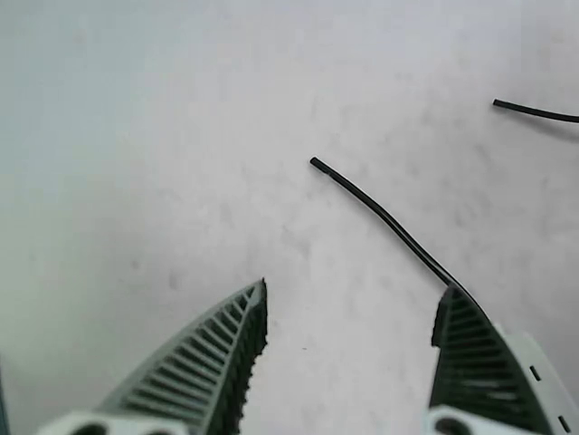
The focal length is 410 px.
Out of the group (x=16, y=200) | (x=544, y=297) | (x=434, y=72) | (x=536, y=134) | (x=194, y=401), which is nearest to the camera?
(x=194, y=401)

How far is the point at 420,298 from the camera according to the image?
0.705 ft

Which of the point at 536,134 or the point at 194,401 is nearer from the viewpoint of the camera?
the point at 194,401

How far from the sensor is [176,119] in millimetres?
281

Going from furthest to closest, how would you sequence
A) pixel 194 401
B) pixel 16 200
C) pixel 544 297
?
pixel 16 200
pixel 544 297
pixel 194 401

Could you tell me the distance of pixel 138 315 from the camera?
0.247 metres

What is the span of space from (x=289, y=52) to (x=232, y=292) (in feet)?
0.535

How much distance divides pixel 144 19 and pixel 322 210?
21.1 centimetres

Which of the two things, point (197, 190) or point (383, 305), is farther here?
point (197, 190)

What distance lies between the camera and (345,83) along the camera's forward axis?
0.260 meters

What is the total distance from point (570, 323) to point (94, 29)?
0.373 meters

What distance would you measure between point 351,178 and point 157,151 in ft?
0.435

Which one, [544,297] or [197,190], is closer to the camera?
[544,297]

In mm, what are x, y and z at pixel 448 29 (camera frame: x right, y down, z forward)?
(99, -117, 255)

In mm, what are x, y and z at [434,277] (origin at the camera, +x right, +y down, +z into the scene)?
(77, 32, 216)

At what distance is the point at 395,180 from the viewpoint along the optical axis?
0.235 m

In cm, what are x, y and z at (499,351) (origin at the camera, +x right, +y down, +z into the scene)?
(4.6, 2.9, 9.1)

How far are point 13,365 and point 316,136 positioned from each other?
0.238 metres

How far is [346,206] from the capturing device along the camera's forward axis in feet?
0.779

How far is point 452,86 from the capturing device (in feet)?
0.800

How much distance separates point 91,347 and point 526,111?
0.286 meters

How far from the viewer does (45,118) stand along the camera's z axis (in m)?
0.308

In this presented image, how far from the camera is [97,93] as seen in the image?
0.304m
